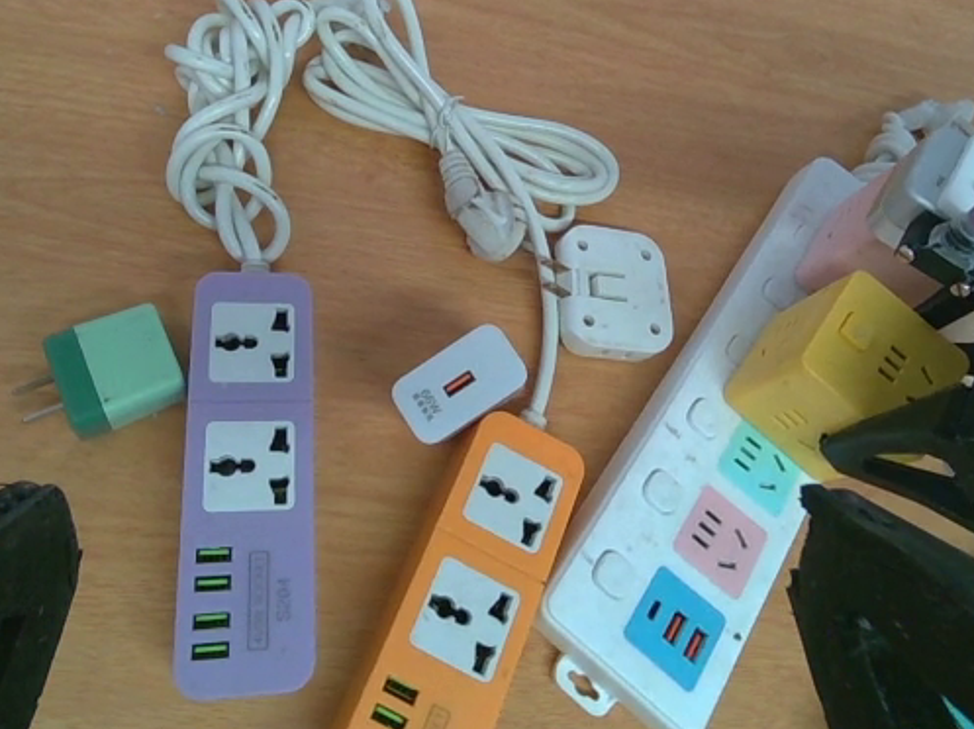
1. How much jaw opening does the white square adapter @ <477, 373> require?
About 1.1 inches
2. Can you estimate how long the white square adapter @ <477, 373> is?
About 2.0 inches
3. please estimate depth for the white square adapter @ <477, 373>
About 11.7 inches
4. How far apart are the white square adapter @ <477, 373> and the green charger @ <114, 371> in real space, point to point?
About 5.6 inches
